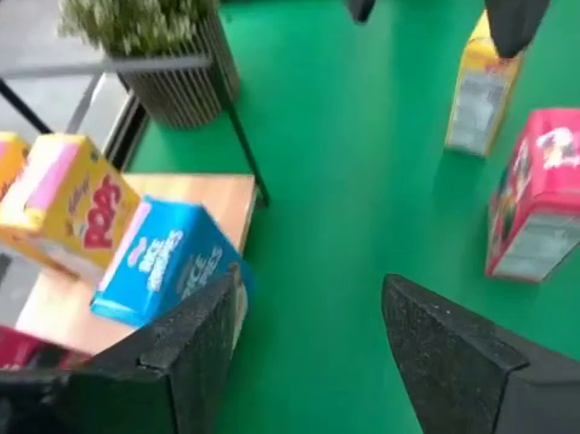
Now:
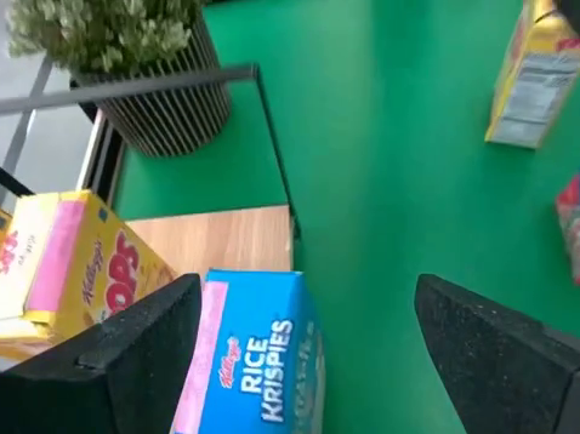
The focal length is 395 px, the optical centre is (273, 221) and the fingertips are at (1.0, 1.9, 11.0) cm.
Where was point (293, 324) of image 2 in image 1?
[183, 234]
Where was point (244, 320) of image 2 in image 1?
[154, 228]
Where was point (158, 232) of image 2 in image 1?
[152, 183]
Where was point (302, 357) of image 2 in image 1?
[201, 267]
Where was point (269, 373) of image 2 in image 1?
[159, 261]
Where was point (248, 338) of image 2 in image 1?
[153, 238]
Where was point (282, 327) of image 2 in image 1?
[175, 235]
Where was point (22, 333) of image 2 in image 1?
[22, 223]
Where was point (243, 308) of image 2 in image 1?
[156, 220]
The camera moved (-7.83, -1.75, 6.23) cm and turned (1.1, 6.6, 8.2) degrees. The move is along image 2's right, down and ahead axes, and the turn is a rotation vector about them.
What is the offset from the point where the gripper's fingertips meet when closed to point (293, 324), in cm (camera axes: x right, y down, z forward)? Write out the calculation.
In image 1: (183, 234)
Lens distortion: small
Without the rotation = (183, 234) rotated by (-1.1, -6.6, -8.2) degrees = (137, 259)
Parallax in x = 137 − 293 = -156 px
Pixels from centre = 137 − 273 = -136 px
Depth = (focal length × move right − pixels from centre × move ahead) ÷ parallax = (395 × (-7.83) − (-136) × 6.23) ÷ (-156) = (-3092.85 − (-847.28)) ÷ (-156) = -2245.57 ÷ (-156) = 14.4 cm
Right of the camera = (x − centre x) × depth ÷ focal length = (293 − 273) × 14.4 ÷ 395 = 0.7 cm
Down from the camera = (y − centre y) × depth ÷ focal length = (324 − 221) × 14.4 ÷ 395 = 3.8 cm
Offset = (right, down, depth) − fingertips = (0.7, 3.8, 14.4) − (1.0, 1.9, 11.0) = (-0.3, 1.9, 3.4) cm
Would closing now pinch that exact spot? no
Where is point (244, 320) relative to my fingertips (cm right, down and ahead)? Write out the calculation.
In image 1: (154, 228)
Lens distortion: small
Without the rotation = (154, 228) rotated by (-1.1, -6.6, -8.2) degrees = (105, 257)
Parallax in x = 105 − 244 = -139 px
Pixels from centre = 105 − 273 = -168 px
Depth = (focal length × move right − pixels from centre × move ahead) ÷ parallax = (395 × (-7.83) − (-168) × 6.23) ÷ (-139) = (-3092.85 − (-1046.64)) ÷ (-139) = -2046.21 ÷ (-139) = 14.7 cm
Right of the camera = (x − centre x) × depth ÷ focal length = (244 − 273) × 14.7 ÷ 395 = -1.1 cm
Down from the camera = (y − centre y) × depth ÷ focal length = (320 − 221) × 14.7 ÷ 395 = 3.7 cm
Offset = (right, down, depth) − fingertips = (-1.1, 3.7, 14.7) − (1.0, 1.9, 11.0) = (-2.1, 1.8, 3.7) cm
Would closing now pinch that exact spot? no
